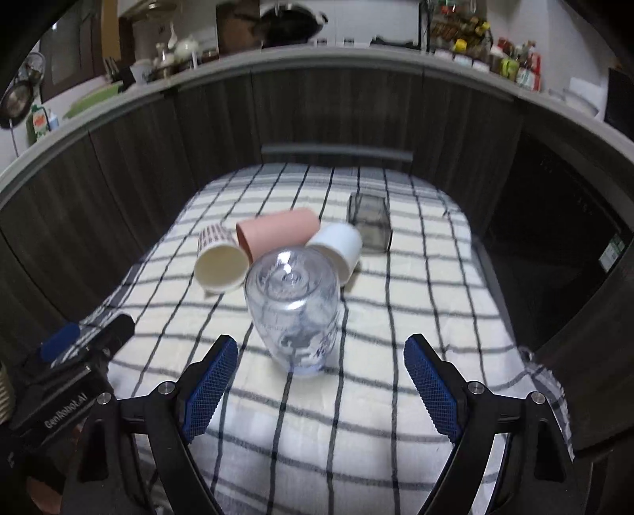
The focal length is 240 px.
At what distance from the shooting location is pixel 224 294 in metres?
0.313

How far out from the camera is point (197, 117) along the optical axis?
2.532 feet

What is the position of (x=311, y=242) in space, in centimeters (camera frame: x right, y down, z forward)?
(-1.1, -3.6, 28.8)

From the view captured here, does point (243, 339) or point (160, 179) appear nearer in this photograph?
point (243, 339)

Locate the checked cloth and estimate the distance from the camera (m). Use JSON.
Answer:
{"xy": [415, 324], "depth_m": 0.277}

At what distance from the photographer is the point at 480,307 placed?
11.23 inches

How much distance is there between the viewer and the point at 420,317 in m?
0.283

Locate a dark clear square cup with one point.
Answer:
(368, 226)

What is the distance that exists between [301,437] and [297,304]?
0.143 meters

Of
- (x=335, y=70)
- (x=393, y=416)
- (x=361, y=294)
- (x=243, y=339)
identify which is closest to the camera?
(x=393, y=416)

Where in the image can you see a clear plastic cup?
(295, 308)

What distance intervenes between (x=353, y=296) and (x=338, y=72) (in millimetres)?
759

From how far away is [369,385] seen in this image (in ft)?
0.752

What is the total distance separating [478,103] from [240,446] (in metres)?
1.057

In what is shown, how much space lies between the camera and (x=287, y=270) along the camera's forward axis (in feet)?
0.561

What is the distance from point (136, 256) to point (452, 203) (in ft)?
3.394

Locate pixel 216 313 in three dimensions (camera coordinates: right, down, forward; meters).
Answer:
(-0.134, 0.052, 0.291)

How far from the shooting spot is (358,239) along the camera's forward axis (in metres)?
0.311

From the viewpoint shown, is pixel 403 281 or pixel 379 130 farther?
pixel 379 130

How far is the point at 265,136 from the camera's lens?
2.724 feet
